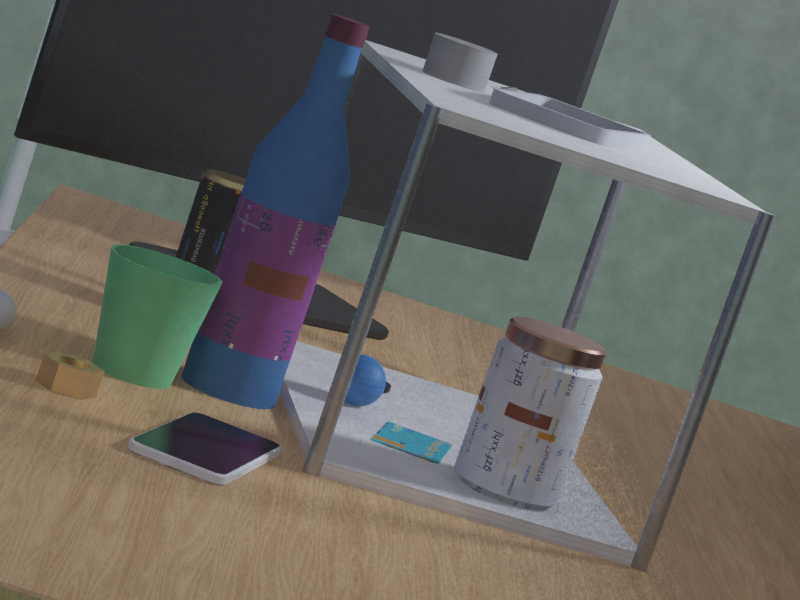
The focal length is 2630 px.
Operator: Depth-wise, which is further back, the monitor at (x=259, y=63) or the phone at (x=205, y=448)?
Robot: monitor
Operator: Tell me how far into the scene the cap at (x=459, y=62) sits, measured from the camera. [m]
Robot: 2.06
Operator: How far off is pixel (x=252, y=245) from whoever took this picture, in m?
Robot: 1.98
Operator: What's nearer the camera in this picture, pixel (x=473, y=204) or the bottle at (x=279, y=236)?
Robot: bottle at (x=279, y=236)
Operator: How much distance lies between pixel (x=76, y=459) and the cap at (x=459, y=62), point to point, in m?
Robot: 0.53
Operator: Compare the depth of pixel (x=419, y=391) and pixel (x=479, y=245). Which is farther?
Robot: pixel (x=479, y=245)
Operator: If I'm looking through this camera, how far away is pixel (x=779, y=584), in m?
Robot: 2.01
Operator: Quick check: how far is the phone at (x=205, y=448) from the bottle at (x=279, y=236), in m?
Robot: 0.24
